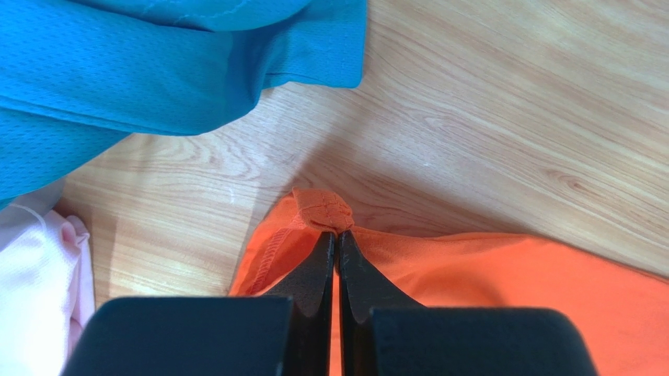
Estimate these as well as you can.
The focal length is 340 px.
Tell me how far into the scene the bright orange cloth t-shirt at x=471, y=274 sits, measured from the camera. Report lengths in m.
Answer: 0.208
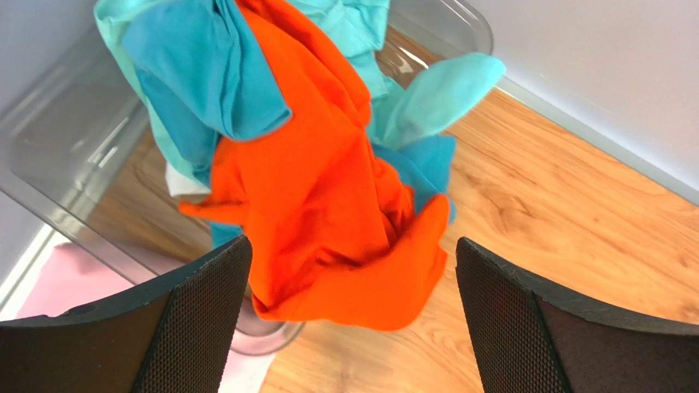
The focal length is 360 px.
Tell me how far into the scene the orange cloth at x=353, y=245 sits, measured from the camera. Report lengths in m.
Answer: 0.277
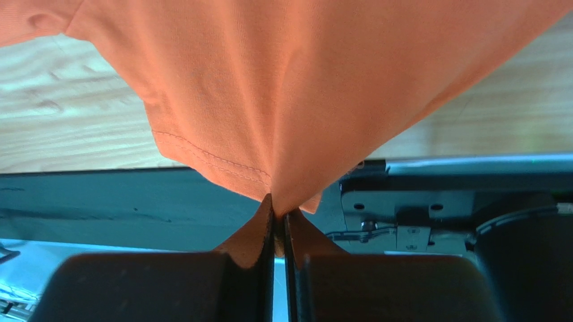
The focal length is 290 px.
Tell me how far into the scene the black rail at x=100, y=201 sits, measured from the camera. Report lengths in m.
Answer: 0.249
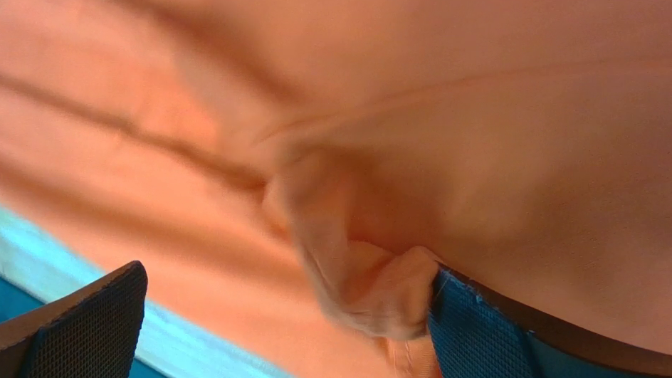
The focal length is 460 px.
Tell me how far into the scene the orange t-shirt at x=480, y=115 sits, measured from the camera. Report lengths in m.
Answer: 0.139
